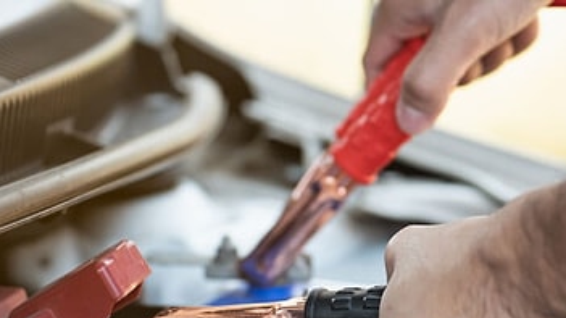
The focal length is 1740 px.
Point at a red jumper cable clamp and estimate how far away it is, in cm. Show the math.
Pixel: (336, 171)
Edges: (255, 281), (423, 39)
Apparent span = √((423 − 255)² + (281 − 39)²) = 295 px
True span ≈ 20.2 cm
Depth = focal length × true span ÷ apparent span = 1740 × 20.2 ÷ 295 = 119.1 cm
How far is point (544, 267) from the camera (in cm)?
83.6
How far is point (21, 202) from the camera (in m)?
0.995
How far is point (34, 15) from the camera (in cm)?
119.1
